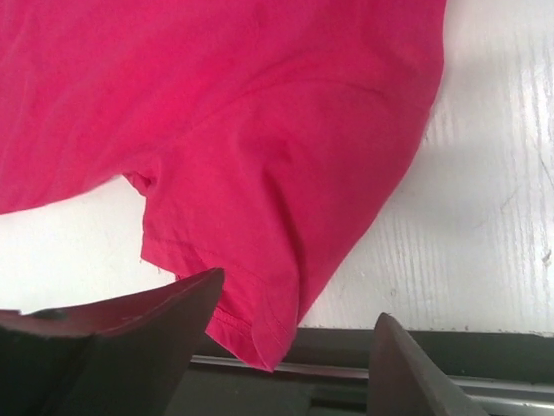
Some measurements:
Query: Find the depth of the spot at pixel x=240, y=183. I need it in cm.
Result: 22.5 cm
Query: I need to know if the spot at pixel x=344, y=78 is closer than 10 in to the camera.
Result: yep
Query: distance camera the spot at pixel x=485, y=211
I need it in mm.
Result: 183 mm
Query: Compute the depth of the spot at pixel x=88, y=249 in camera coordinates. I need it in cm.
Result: 32.1 cm
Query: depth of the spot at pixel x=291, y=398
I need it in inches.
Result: 10.7 in
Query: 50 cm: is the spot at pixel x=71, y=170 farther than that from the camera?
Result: nope
